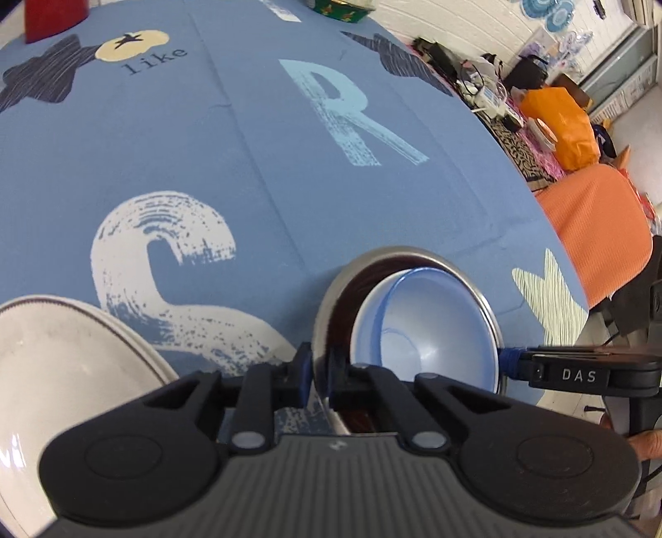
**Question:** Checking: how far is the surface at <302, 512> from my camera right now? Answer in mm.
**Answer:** 40 mm.

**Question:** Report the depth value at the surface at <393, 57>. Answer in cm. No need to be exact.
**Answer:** 47 cm.

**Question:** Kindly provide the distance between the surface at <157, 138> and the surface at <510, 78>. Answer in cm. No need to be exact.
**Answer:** 155 cm.

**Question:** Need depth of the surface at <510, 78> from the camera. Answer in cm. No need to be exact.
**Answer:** 109 cm.

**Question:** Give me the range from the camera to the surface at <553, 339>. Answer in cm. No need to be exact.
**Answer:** 31 cm.

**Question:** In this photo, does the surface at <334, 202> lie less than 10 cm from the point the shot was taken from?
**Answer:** No.

